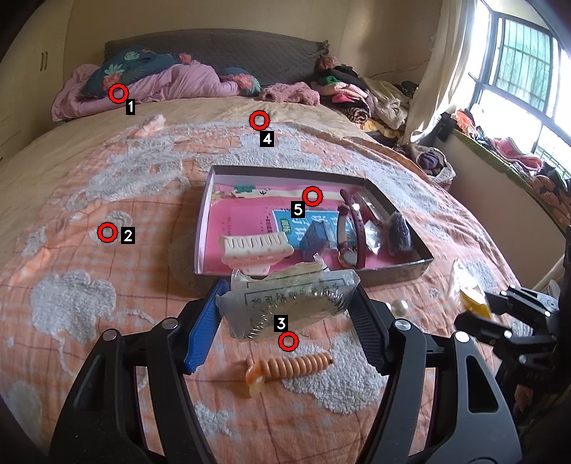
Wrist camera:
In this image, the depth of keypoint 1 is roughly 848 millimeters.
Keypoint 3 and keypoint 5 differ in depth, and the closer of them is keypoint 3.
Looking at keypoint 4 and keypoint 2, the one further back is keypoint 4.
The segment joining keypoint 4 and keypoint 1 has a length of 985 millimeters.
